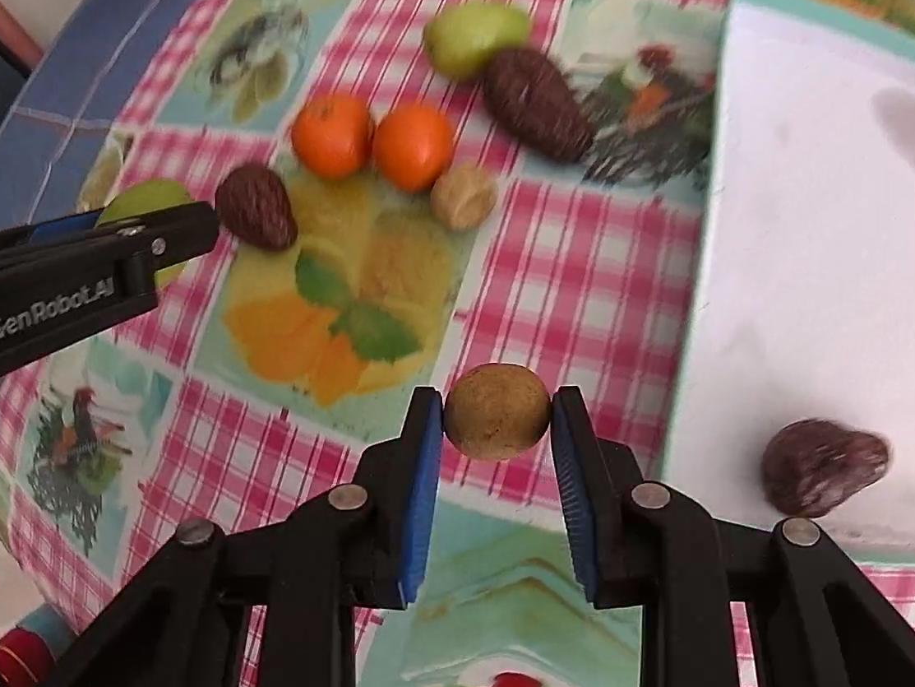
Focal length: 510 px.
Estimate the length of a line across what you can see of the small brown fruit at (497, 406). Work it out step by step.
Real span ≈ 2.4 cm
Edges: (494, 462), (500, 363)
Span in the image = √((500 − 494)² + (462 − 363)²) = 99 px
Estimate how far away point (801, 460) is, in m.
0.129
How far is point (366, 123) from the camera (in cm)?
20.4
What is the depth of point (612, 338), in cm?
18.1
